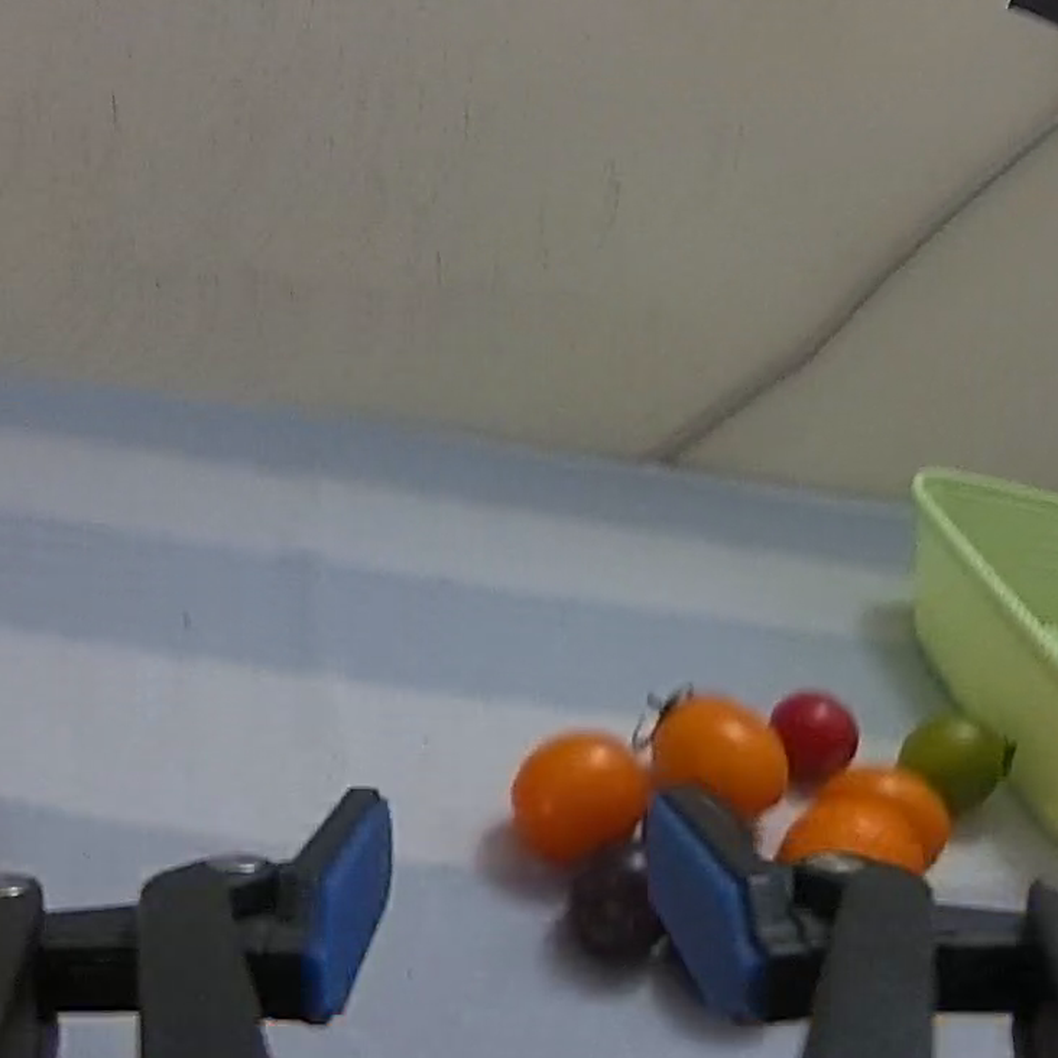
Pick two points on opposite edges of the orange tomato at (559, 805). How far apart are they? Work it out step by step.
True size ≈ 3.3 cm
Edges: (512, 834), (637, 759)
Size in pixels = √((637 - 512)² + (834 - 759)²) = 146 px
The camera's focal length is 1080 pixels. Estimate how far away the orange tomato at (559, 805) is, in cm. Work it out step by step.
Depth = focal length · true size / size in pixels = 1080 · 3.3 / 146 = 24.4 cm
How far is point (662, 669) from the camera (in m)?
0.328
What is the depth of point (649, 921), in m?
0.216
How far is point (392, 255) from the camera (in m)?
0.420
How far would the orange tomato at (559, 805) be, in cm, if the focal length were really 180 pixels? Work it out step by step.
Depth = focal length · true size / size in pixels = 180 · 3.3 / 146 = 4.1 cm
